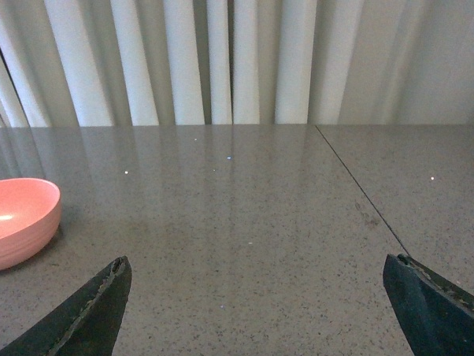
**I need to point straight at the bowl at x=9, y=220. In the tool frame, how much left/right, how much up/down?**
You'd move 27.1 centimetres to the left and 15.1 centimetres down.

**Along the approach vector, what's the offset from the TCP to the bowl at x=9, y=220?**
23.6 centimetres in the pointing direction.

